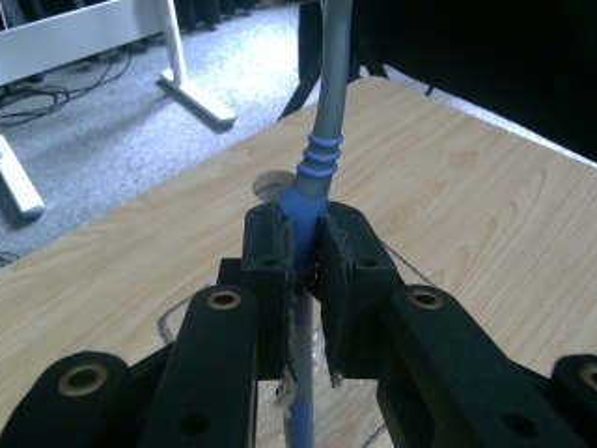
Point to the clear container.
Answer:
(172, 325)

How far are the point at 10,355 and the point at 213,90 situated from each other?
5.210ft

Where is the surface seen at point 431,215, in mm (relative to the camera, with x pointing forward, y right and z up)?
(378, 119, 8)

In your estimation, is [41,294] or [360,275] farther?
[41,294]

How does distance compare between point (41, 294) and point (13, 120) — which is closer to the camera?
point (41, 294)

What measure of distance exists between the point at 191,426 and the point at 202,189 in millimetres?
362

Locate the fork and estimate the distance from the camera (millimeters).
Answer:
(331, 84), 89 millimeters

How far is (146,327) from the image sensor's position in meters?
0.293

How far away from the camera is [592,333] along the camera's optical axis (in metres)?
0.303

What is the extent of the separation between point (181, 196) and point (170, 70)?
1.604m

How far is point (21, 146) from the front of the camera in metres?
1.423

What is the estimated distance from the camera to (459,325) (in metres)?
0.068

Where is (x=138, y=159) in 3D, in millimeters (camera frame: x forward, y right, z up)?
(1379, -562, 227)

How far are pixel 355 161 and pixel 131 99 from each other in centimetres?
150.5

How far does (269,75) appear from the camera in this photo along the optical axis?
1.792 metres

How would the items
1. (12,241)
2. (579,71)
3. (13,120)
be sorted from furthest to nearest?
1. (13,120)
2. (12,241)
3. (579,71)

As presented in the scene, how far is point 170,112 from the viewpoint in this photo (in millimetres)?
1582

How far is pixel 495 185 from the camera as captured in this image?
408 millimetres

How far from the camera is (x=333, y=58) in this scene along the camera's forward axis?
87mm
